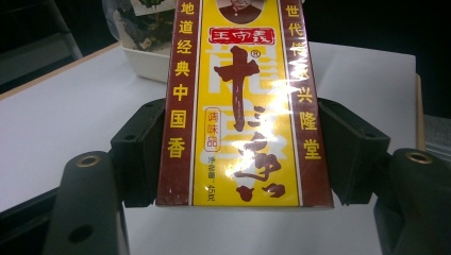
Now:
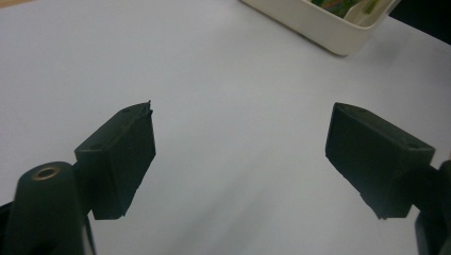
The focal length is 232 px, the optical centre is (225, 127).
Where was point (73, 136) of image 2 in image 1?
out of view
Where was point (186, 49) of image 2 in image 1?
[56, 156]
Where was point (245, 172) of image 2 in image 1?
out of view
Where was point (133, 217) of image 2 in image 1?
out of view
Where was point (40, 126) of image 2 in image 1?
out of view
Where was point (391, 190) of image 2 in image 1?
on the gripper
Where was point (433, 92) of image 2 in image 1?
[374, 113]
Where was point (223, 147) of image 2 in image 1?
out of view
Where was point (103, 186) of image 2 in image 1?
on the gripper
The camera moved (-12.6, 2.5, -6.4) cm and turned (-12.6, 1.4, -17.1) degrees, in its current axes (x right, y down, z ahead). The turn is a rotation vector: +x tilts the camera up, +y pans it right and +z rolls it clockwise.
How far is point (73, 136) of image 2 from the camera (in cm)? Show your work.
Same point in image 1: out of view, so can't triangulate
Depth by eye ≈ 19.8 cm
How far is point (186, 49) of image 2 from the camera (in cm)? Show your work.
Same point in image 1: (56, 156)
Lens distortion: small
Without the rotation = (56, 156) rotated by (12.6, -1.4, 17.1) degrees = (50, 52)
Parallax in x = 50 - 186 = -136 px
Pixels from centre = 50 - 225 = -175 px
Depth = (focal length · move right - pixels from centre · move ahead) / parallax = (232 · (-12.6) - (-175) · (-6.4)) / (-136) = (-2923.2 - 1120) / (-136) = -4043.2 / (-136) = 29.7 cm
